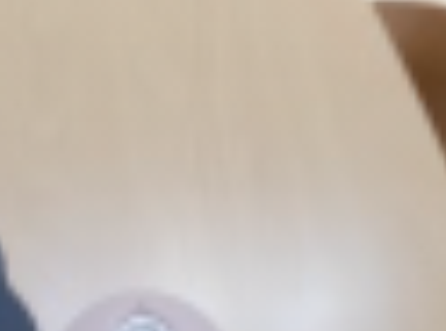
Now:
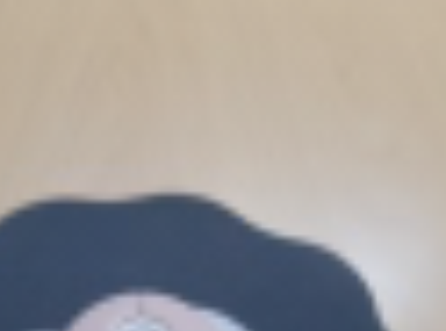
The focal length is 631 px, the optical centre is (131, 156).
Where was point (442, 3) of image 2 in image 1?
[170, 10]
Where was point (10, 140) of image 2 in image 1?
out of view
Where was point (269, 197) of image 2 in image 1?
out of view
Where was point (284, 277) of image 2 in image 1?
out of view
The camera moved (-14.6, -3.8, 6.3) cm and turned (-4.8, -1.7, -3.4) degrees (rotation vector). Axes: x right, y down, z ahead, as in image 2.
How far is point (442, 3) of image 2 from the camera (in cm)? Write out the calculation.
In image 1: (170, 10)
Lens distortion: too large to triangulate
Depth by eye ≈ 34.9 cm
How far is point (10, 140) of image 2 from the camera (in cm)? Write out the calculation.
In image 1: out of view, so can't triangulate
Depth by eye ≈ 27.4 cm
